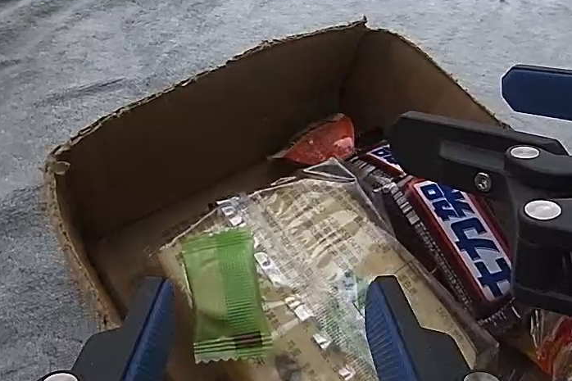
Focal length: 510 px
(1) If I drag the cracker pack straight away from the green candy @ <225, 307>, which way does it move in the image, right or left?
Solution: Right
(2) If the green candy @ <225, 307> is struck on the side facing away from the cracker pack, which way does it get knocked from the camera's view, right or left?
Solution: Right
